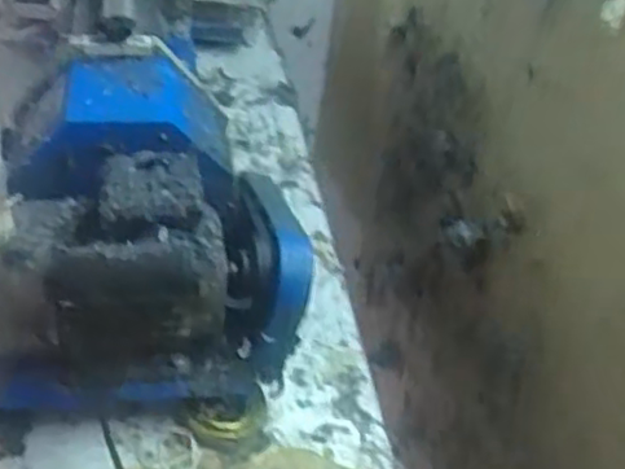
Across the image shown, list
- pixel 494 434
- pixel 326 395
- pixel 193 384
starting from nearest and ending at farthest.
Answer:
pixel 193 384, pixel 326 395, pixel 494 434

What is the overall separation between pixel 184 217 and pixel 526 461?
1.892ft

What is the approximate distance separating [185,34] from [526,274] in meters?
0.642

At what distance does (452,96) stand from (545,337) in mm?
340

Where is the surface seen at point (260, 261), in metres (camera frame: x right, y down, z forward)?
(-0.047, 0.024, 0.716)

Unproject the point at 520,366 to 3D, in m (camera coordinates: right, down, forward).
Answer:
(0.251, 0.158, 0.995)

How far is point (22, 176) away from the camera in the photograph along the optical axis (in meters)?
0.709

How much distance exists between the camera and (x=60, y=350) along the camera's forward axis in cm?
67.0

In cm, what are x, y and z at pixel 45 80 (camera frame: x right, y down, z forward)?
(-26.9, -15.5, 77.6)

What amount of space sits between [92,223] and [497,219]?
52.9 centimetres

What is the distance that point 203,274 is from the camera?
643 mm

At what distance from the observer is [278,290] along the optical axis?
2.310ft

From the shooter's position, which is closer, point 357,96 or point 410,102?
point 410,102

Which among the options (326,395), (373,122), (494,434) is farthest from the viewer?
(373,122)

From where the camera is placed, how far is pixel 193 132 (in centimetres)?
75.1

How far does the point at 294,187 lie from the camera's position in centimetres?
103.4

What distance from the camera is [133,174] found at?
2.167ft

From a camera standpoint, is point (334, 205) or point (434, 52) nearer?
point (434, 52)

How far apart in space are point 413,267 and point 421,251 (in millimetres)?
46

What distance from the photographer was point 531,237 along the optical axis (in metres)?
0.931

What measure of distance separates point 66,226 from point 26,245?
36 millimetres

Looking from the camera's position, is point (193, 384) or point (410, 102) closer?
point (193, 384)

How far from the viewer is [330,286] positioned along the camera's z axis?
0.890 meters
